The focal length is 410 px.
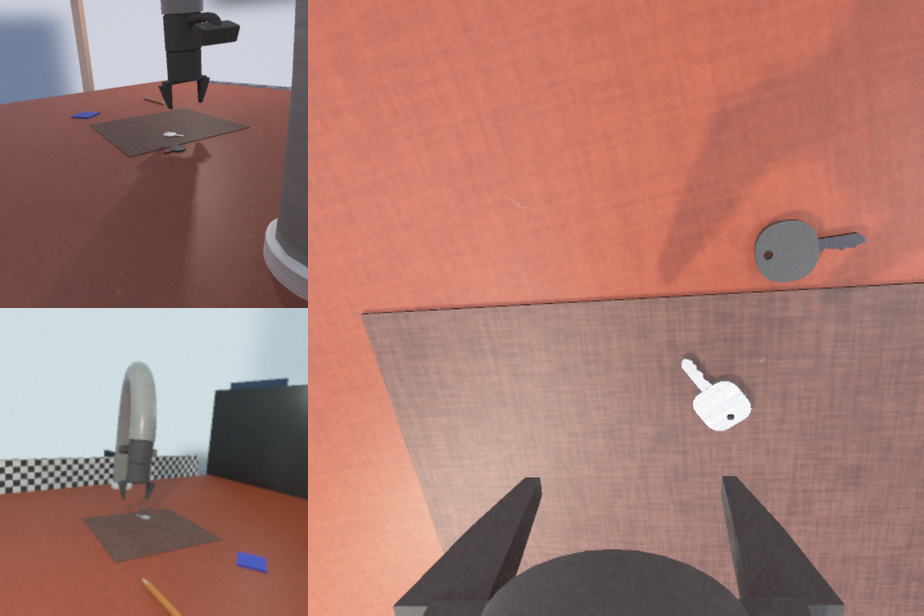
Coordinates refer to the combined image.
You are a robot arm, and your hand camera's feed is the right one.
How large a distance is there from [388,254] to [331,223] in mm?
28

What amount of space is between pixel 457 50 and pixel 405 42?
2.1cm

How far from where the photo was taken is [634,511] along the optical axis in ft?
0.76

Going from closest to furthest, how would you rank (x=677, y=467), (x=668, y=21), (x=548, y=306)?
(x=668, y=21) < (x=548, y=306) < (x=677, y=467)

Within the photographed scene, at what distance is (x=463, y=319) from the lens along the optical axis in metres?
0.20

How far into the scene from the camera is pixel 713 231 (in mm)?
172

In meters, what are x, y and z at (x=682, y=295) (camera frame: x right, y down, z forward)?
(0.031, -0.005, 0.184)

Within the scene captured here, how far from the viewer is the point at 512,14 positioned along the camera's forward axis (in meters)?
0.16

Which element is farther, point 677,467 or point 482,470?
point 482,470

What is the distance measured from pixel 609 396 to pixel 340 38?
0.615 feet

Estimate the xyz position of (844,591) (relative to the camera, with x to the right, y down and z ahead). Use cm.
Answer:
(13.6, 16.8, 22.7)

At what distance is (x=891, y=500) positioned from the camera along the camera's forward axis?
0.661 ft

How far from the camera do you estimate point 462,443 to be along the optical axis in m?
0.23

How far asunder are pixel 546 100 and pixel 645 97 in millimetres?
40

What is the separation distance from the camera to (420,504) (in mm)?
255

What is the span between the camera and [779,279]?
17.0 cm
